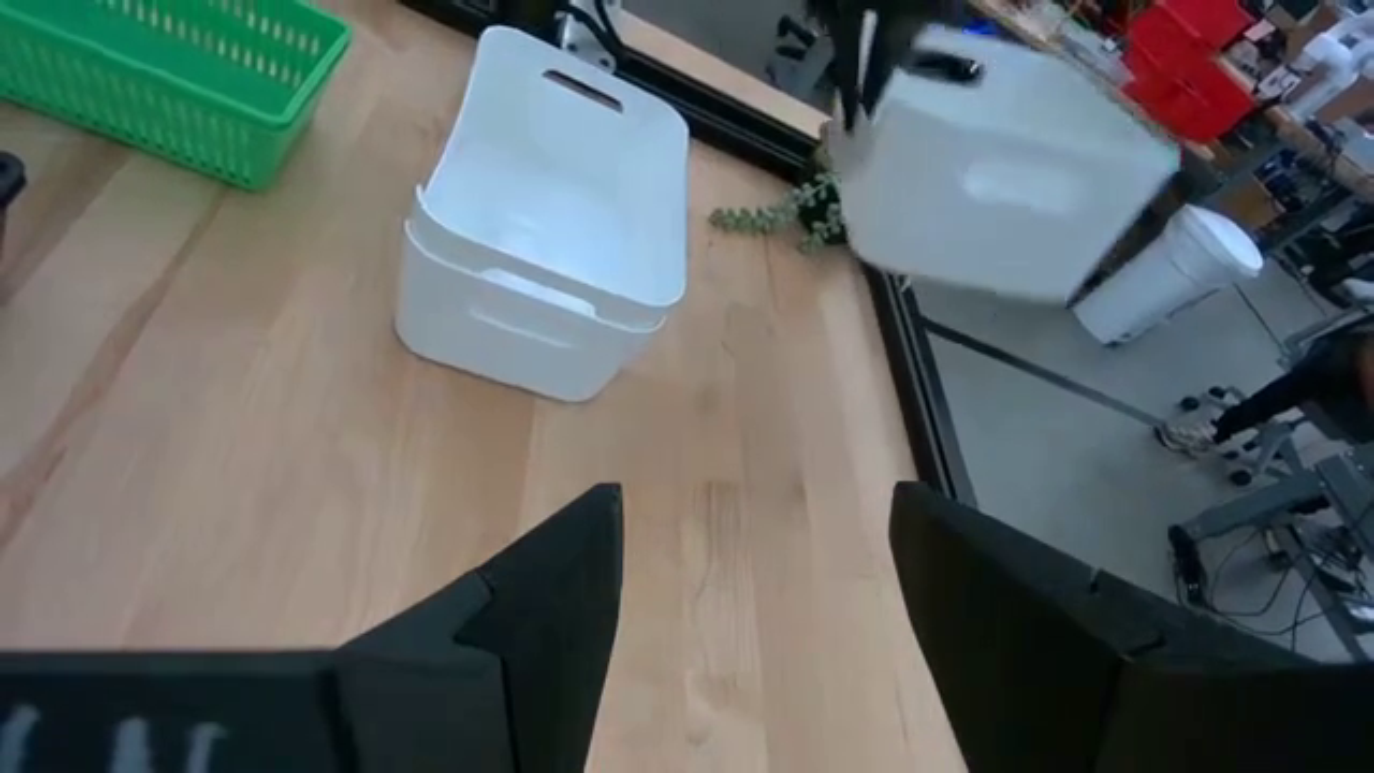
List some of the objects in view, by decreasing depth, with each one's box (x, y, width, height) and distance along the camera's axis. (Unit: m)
1. office chair: [1179, 307, 195, 180]; 2.528 m
2. red plastic bin: [1123, 62, 131, 80]; 2.300 m
3. red plastic bin: [1123, 6, 94, 71]; 2.207 m
4. green plant: [708, 172, 138, 81]; 0.601 m
5. green plastic basket: [0, 0, 350, 189]; 0.414 m

